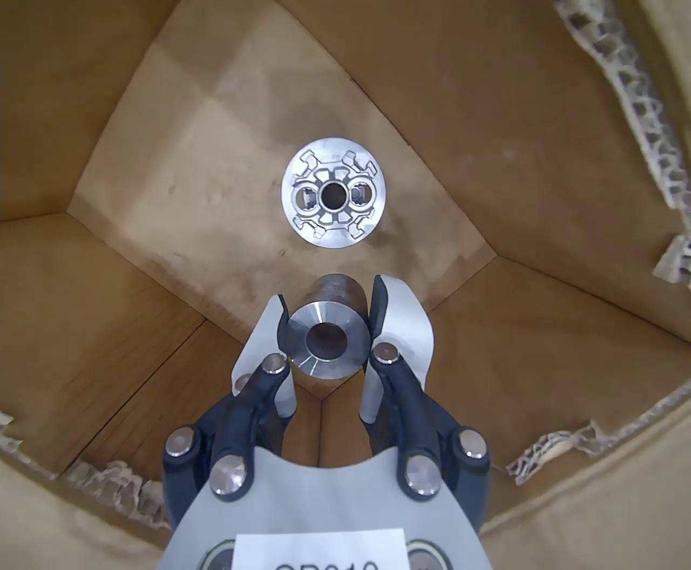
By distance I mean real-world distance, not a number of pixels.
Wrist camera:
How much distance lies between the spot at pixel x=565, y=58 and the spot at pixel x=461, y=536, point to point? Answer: It's about 12.7 cm.
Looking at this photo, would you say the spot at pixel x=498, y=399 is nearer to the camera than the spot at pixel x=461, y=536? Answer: No.
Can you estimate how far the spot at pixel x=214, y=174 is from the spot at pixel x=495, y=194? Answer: It's about 19.5 cm.
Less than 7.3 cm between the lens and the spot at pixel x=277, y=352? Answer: No.
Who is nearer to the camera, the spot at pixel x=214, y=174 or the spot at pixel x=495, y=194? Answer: It's the spot at pixel x=495, y=194.
